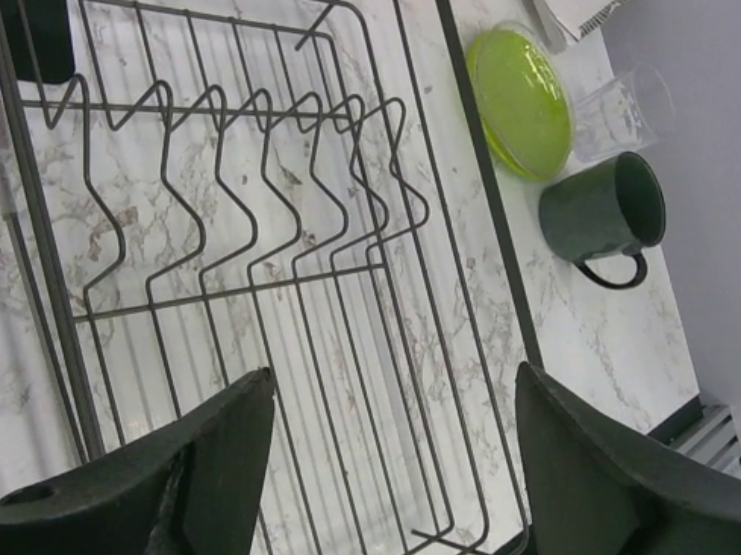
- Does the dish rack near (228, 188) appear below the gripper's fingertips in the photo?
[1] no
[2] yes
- [1]
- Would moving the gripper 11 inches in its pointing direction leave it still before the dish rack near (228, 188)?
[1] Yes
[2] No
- [2]
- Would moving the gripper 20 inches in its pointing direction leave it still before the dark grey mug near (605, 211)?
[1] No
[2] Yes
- [1]
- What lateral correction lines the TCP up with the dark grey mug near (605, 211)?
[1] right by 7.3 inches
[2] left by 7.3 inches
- [1]
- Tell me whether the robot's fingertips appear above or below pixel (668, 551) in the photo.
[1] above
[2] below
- [1]
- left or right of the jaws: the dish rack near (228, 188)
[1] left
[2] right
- [1]
